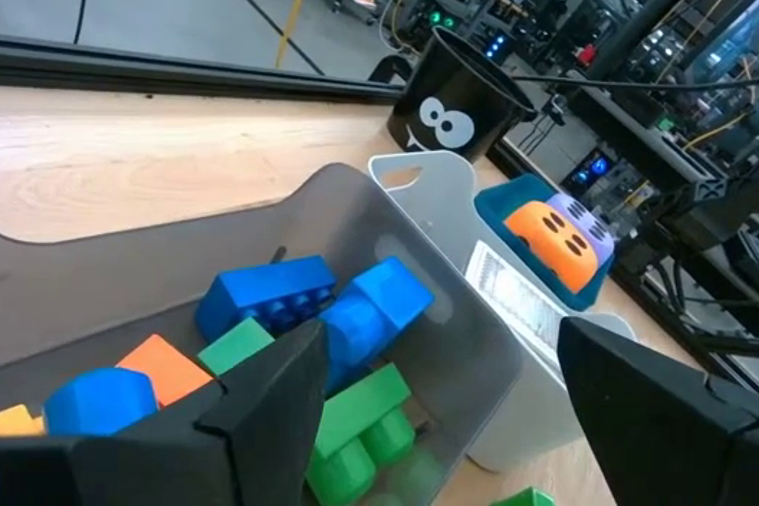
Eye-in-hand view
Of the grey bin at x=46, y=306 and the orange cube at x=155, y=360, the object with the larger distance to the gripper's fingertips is the grey bin.
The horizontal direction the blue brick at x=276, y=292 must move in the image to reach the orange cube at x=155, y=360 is left.
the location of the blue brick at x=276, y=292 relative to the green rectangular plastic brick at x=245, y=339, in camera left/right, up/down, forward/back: 5 mm right, 17 mm up and 30 mm forward
